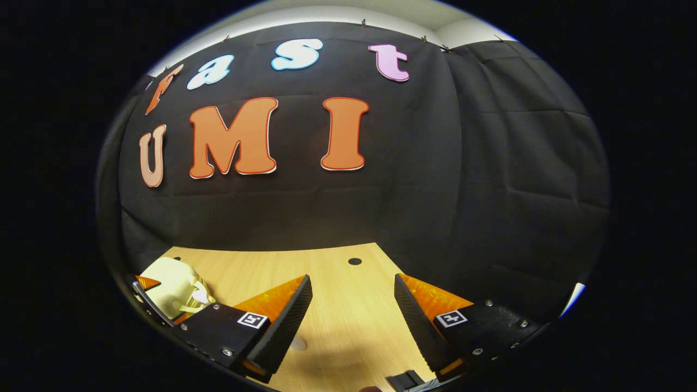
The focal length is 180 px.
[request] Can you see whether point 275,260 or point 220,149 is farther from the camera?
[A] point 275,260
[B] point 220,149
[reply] [A] point 275,260
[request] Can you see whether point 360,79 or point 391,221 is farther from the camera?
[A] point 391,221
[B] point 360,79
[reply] [A] point 391,221
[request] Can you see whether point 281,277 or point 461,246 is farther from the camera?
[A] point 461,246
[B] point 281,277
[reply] [A] point 461,246
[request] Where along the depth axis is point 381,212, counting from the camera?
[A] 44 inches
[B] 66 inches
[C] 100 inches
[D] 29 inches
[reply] [D] 29 inches
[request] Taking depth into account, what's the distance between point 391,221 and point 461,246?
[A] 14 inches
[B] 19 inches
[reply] [A] 14 inches
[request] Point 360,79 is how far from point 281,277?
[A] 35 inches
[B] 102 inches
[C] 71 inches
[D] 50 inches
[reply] [A] 35 inches
